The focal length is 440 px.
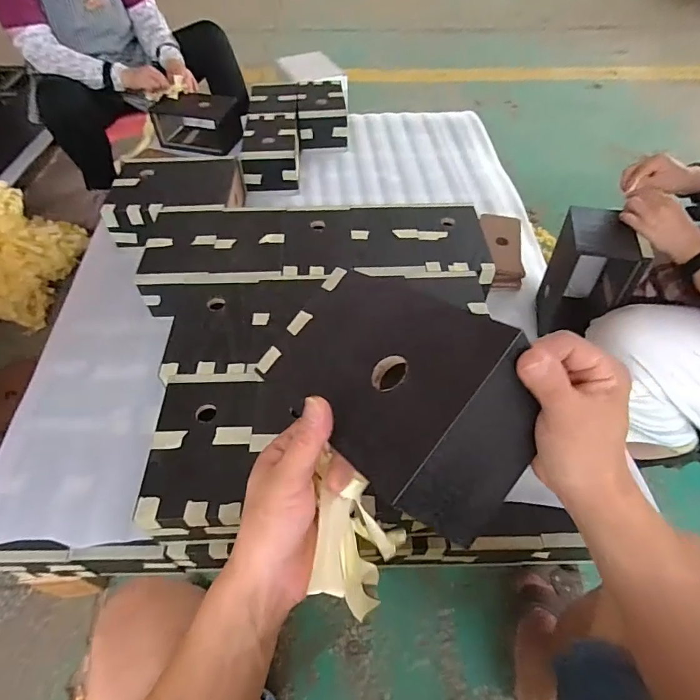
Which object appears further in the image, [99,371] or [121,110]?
[121,110]

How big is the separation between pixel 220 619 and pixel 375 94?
251.9 cm

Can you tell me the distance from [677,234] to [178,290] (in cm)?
83.6

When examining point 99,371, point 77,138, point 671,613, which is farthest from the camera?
point 77,138

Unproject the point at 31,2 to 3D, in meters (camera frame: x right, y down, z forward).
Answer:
(-0.916, -0.999, 1.264)

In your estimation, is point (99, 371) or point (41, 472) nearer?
point (41, 472)

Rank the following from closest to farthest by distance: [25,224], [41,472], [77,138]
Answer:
[41,472]
[25,224]
[77,138]

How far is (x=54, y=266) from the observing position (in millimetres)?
1250

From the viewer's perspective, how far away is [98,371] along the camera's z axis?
2.659 feet

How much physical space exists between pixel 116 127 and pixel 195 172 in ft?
2.12

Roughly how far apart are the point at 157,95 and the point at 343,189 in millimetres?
696

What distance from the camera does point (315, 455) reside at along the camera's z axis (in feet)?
0.99

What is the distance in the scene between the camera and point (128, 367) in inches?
32.65

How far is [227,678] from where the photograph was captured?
27.2cm

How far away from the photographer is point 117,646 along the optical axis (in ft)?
1.09

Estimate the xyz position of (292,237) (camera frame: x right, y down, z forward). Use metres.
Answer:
(-0.117, -0.229, 0.891)

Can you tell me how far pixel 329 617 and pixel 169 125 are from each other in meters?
1.49

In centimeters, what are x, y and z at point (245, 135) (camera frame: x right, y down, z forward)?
(-28.5, -58.8, 120.3)

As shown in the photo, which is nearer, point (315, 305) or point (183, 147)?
point (315, 305)

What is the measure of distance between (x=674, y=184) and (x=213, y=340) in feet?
2.80

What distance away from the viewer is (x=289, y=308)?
0.76 m

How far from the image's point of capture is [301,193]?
122.4cm

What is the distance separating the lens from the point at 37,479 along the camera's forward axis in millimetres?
669
